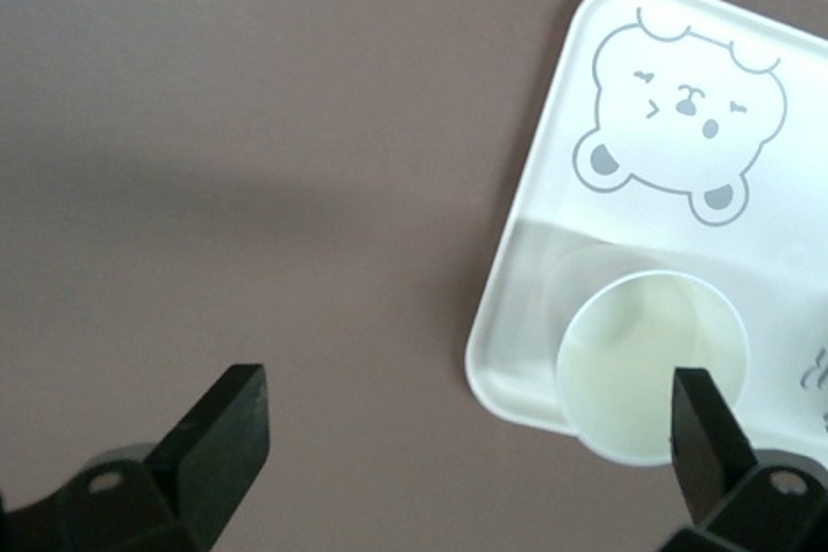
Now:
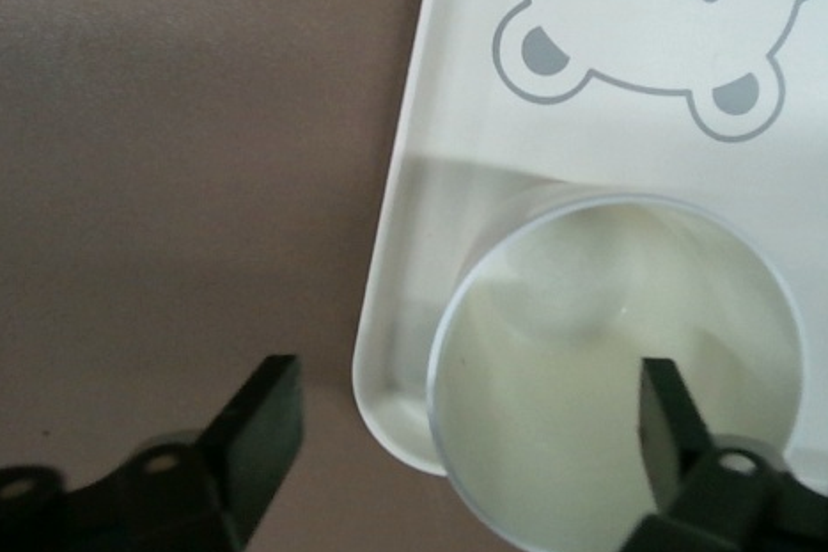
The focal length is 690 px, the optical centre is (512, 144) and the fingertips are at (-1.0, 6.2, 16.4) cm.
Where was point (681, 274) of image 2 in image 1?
[677, 306]
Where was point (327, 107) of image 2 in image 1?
[466, 181]
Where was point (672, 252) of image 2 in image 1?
[672, 292]
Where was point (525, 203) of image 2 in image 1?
[584, 255]
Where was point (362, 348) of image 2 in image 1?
[474, 336]
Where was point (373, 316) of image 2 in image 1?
[483, 317]
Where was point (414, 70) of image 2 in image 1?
[528, 167]
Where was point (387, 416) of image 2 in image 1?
[482, 380]
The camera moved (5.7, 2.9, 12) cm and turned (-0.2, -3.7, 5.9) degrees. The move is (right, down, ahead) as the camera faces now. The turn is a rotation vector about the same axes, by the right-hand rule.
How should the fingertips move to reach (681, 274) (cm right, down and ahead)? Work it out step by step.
In image 1: (677, 306)
Lens distortion: small
Corrected for the turn = (677, 306) rotated by (0.2, 3.7, -5.9) degrees = (741, 286)
Shift in x = 741 − 681 = 60 px
Pixels from centre = 741 − 512 = 229 px
Depth = (focal length × move right − pixels from centre × move ahead) ÷ shift = (690 × 5.7 − 229 × 12) ÷ 60 = (3933 − 2748) ÷ 60 = 1185 ÷ 60 = 19.8 cm
Right of the camera = (x − centre x) × depth ÷ focal length = (681 − 512) × 19.8 ÷ 690 = 4.8 cm
Down from the camera = (y − centre y) × depth ÷ focal length = (274 − 144) × 19.8 ÷ 690 = 3.7 cm
From the fingertips = (right, down, depth) − fingertips = (4.8, 3.7, 19.8) − (-1.0, 6.2, 16.4) = (5.8, -2.5, 3.4) cm
Between the fingers? no
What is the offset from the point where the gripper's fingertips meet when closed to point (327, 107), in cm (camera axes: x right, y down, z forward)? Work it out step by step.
In image 1: (466, 181)
Lens distortion: small
Corrected for the turn = (466, 181) rotated by (0.2, 3.7, -5.9) degrees = (514, 181)
Shift in x = 514 − 327 = 187 px
Pixels from centre = 514 − 512 = 2 px
Depth = (focal length × move right − pixels from centre × move ahead) ÷ shift = (690 × 5.7 − 2 × 12) ÷ 187 = (3933 − 24) ÷ 187 = 3909 ÷ 187 = 20.9 cm
Right of the camera = (x − centre x) × depth ÷ focal length = (327 − 512) × 20.9 ÷ 690 = -5.6 cm
Down from the camera = (y − centre y) × depth ÷ focal length = (107 − 144) × 20.9 ÷ 690 = -1.1 cm
From the fingertips = (right, down, depth) − fingertips = (-5.6, -1.1, 20.9) − (-1.0, 6.2, 16.4) = (-4.6, -7.3, 4.5) cm
Between the fingers? no
